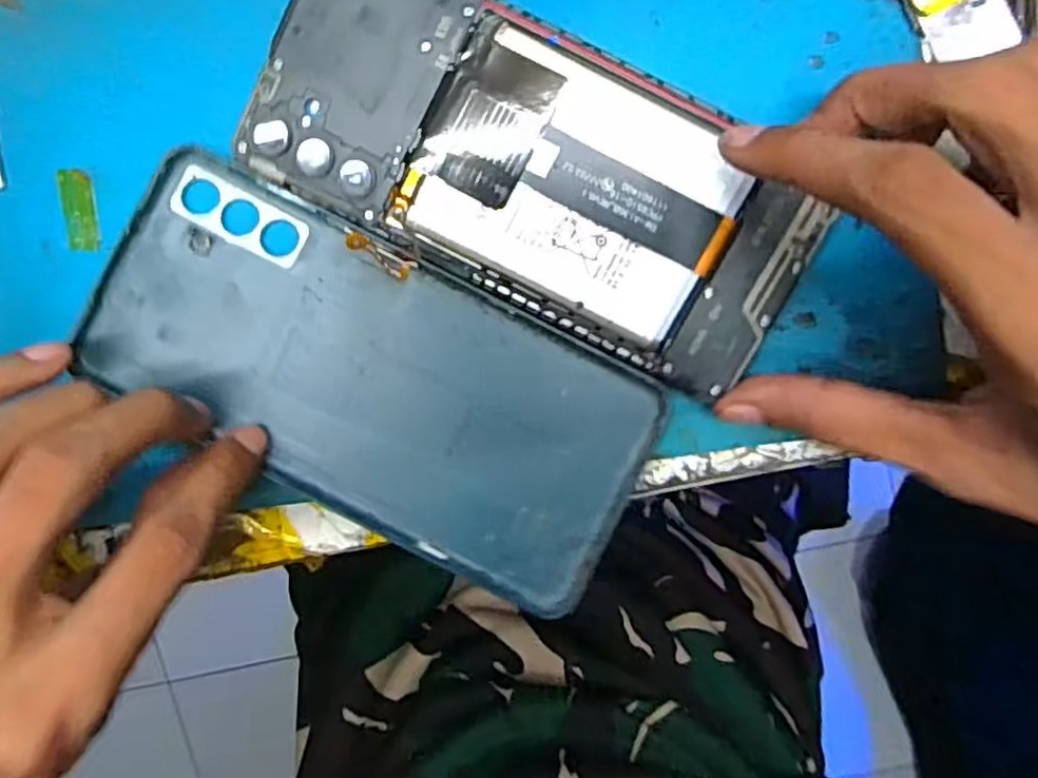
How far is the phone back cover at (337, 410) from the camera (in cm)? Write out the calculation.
Opposite edges: (115, 248), (618, 518)
True size ≈ 16.6 cm
Size in pixels = √((618 - 115)² + (518 - 248)²) = 571 px
Focal length ≈ 710 px
Depth = focal length × true size / size in pixels = 710 × 16.6 / 571 = 20.6 cm
